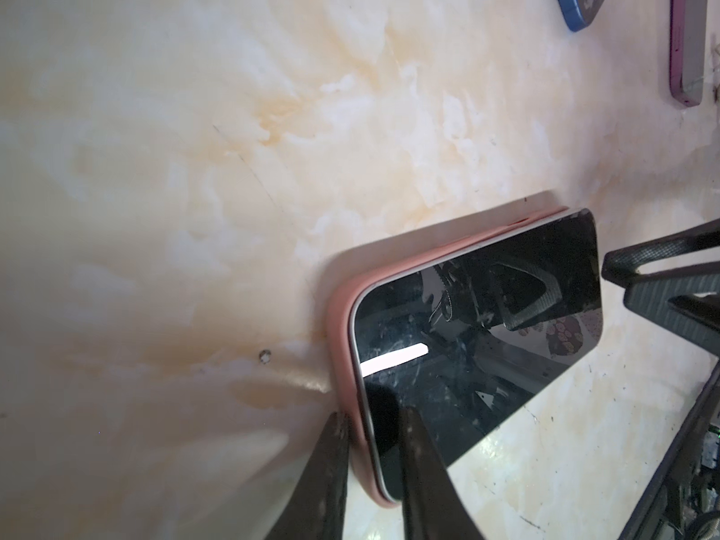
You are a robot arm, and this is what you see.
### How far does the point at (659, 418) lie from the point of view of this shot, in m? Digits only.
0.271

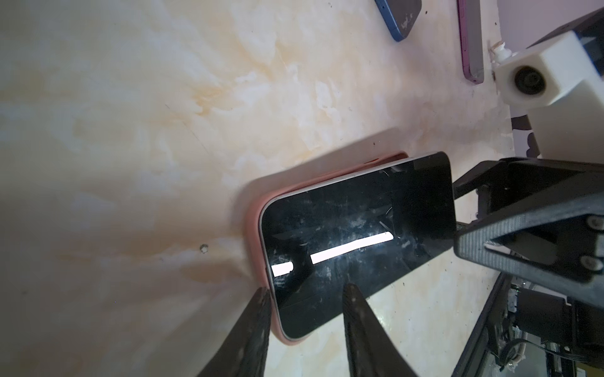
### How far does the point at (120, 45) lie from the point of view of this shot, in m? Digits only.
0.079

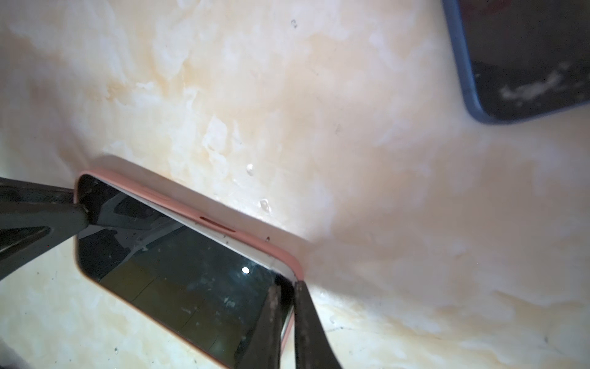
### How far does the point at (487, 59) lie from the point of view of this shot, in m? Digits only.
0.072

